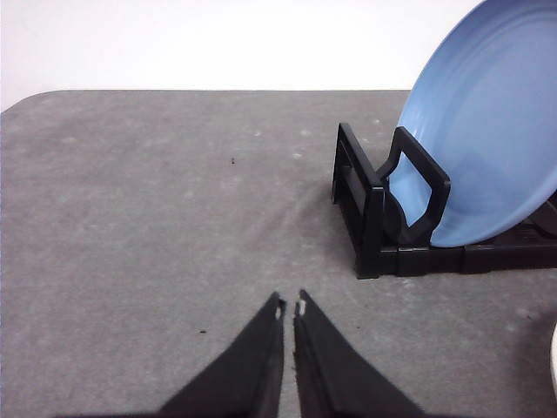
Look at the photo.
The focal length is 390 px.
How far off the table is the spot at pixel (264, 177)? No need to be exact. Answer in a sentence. It's 0 cm up.
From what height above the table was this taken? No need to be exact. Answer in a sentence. It's 21 cm up.
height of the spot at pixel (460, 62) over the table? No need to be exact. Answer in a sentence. It's 13 cm up.
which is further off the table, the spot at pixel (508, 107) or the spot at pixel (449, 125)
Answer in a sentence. It's the spot at pixel (508, 107).
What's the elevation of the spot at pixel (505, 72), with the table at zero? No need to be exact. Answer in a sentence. Its height is 13 cm.
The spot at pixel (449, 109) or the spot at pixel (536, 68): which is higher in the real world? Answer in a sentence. The spot at pixel (536, 68) is higher.
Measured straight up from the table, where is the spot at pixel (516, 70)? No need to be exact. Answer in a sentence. Its height is 14 cm.
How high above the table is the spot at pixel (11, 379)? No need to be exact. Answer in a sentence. It's 0 cm up.
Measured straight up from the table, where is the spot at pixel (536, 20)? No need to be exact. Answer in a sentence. It's 17 cm up.
